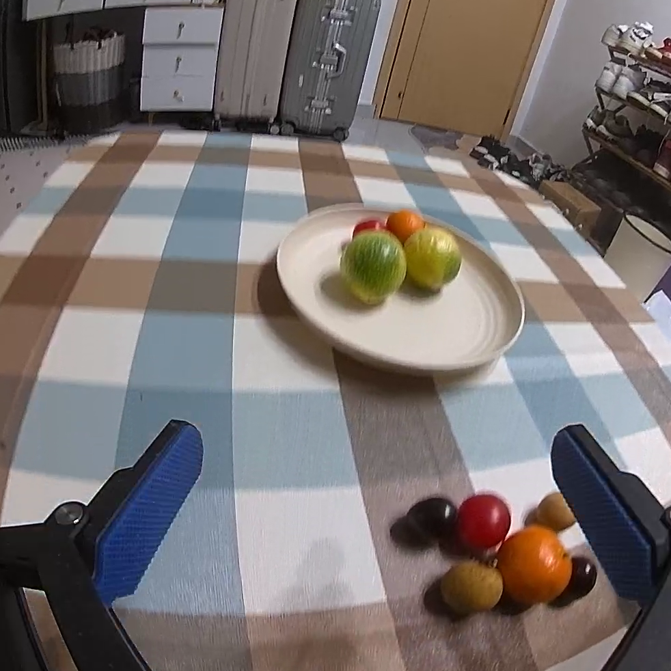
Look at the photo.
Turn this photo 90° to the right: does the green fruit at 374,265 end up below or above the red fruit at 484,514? above
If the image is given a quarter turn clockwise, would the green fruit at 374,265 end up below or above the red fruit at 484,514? above
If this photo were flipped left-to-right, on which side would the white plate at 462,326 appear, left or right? left
